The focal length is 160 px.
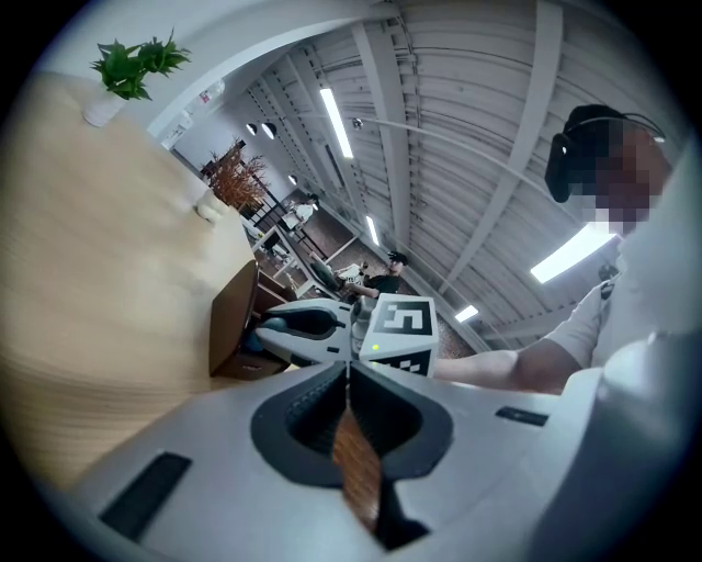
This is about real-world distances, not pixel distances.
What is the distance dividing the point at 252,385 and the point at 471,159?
240.6cm

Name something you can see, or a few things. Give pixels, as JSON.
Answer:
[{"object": "box", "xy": [230, 328]}]

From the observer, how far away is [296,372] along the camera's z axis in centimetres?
8.2

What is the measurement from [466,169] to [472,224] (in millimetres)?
807

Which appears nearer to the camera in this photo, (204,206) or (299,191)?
(204,206)

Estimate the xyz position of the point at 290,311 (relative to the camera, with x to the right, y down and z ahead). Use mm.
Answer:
(-78, 41, 201)

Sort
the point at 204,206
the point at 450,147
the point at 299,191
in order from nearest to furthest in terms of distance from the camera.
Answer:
1. the point at 204,206
2. the point at 450,147
3. the point at 299,191

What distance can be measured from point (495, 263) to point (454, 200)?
3.801ft

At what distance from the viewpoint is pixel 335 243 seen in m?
4.434

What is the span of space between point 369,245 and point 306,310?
4410 mm

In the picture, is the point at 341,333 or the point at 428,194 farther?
the point at 428,194

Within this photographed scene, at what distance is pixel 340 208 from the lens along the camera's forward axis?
446.5cm

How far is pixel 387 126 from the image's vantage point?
5.188 feet

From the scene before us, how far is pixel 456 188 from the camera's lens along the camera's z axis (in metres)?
1.854

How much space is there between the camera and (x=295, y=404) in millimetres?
59

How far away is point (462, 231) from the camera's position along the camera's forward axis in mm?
2266

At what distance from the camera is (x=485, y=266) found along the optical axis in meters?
2.275

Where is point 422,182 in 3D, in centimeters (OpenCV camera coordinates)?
(111.4, -151.6, 226.3)
